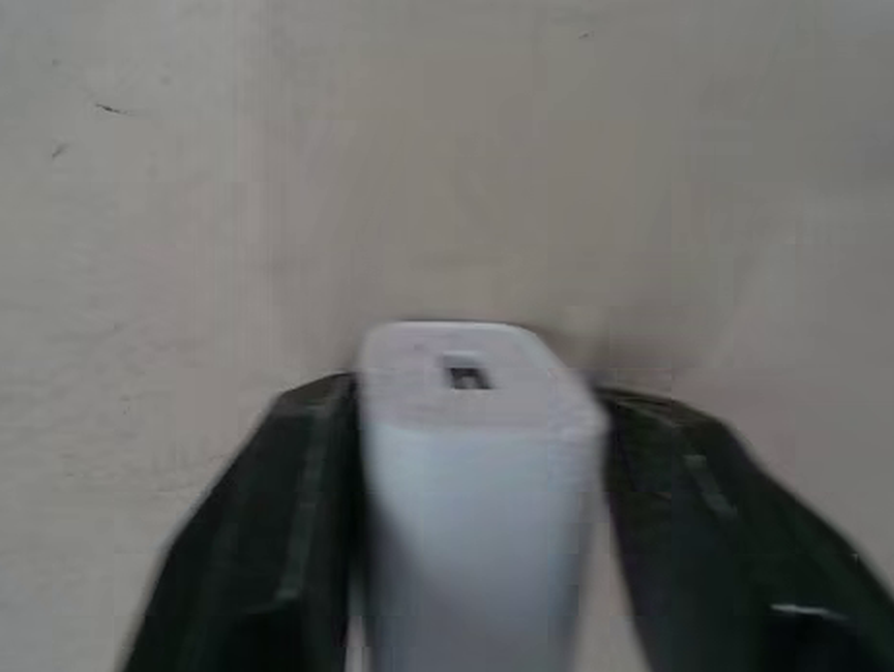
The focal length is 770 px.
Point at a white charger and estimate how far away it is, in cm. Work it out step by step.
Pixel: (486, 432)
Edge pixels: (370, 550), (586, 543)
Size in pixels = sqrt((586 - 370)^2 + (550 - 543)^2) = 216 px
Physical size: about 2.2 cm
Depth = focal length * physical size / size in pixels = 770 * 2.2 / 216 = 7.8 cm
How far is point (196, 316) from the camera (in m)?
0.101
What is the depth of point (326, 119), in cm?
9.3
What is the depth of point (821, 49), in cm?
9.0
